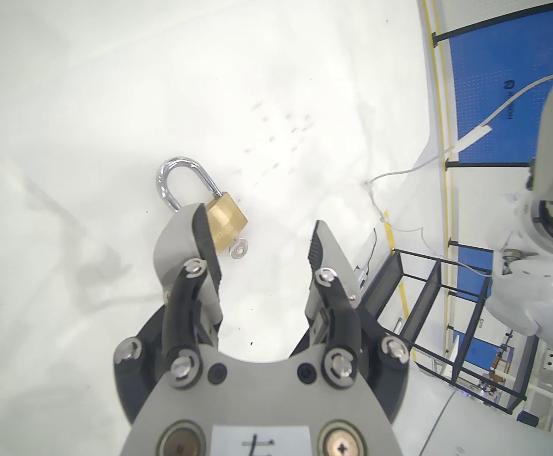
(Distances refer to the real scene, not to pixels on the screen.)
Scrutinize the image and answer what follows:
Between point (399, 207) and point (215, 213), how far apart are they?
2.25 m

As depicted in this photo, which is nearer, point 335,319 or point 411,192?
point 335,319

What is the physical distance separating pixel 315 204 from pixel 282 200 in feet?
0.18

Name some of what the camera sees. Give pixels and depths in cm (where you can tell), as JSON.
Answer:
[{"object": "small silver key", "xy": [237, 250], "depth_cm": 18.8}, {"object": "cable", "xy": [417, 168]}, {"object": "brass padlock", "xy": [226, 220], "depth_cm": 16.7}, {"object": "silver shackle", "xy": [178, 178], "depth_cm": 15.1}]

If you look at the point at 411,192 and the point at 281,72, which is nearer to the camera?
the point at 281,72

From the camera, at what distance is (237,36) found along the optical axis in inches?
6.19

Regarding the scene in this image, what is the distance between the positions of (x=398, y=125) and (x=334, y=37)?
0.21m

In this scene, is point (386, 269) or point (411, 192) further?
point (411, 192)

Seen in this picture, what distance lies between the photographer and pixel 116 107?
0.392 feet

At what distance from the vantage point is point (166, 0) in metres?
0.12

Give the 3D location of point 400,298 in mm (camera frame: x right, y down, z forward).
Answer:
(1553, 887, 2668)

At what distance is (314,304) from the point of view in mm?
92

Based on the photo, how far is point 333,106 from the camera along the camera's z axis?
24.6 cm

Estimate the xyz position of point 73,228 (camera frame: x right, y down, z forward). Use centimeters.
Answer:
(-12.2, 0.0, 11.8)

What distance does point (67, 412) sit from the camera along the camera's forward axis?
5.17 inches

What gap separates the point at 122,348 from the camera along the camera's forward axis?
6.8 centimetres

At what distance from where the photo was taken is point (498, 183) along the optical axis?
2.51 m

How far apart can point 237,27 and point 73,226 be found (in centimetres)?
18.4
